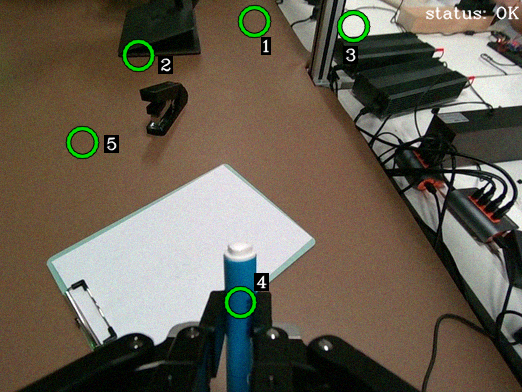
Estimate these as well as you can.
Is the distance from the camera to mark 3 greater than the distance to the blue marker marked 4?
Yes

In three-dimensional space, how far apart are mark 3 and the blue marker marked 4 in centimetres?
118 cm

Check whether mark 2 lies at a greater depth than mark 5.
Yes

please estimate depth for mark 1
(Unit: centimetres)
103 cm

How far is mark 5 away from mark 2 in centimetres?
36 cm

